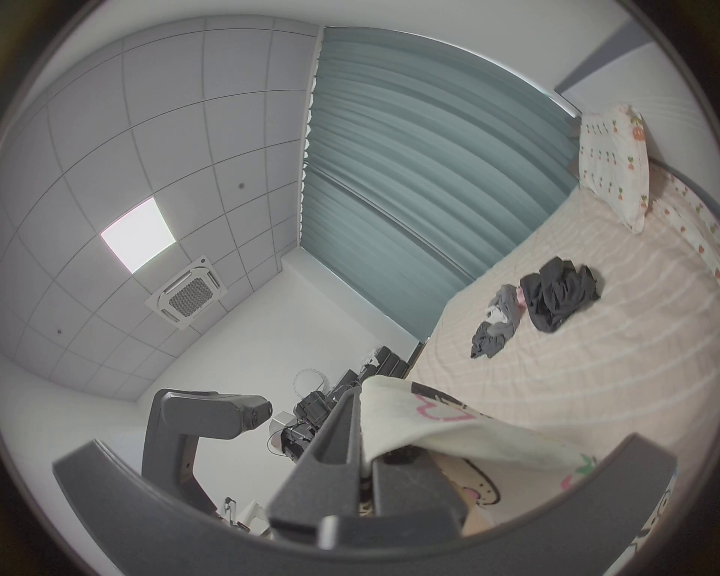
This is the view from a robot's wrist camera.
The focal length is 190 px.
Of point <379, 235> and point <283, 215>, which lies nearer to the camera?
point <379, 235>
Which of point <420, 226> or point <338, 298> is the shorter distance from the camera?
point <420, 226>
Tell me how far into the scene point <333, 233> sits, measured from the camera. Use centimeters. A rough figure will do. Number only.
283
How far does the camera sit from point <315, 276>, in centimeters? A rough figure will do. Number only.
339
